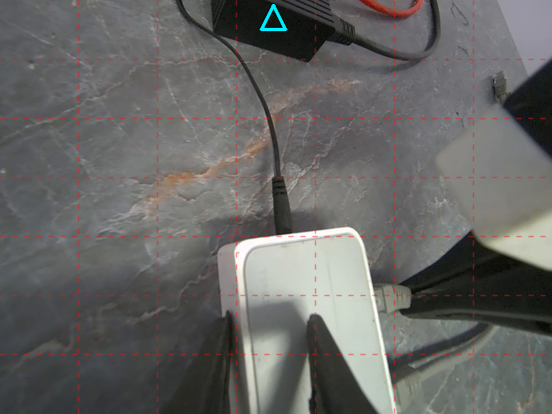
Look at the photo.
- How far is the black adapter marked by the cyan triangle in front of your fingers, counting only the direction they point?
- ~96 millimeters
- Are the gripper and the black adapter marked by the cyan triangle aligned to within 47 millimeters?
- no
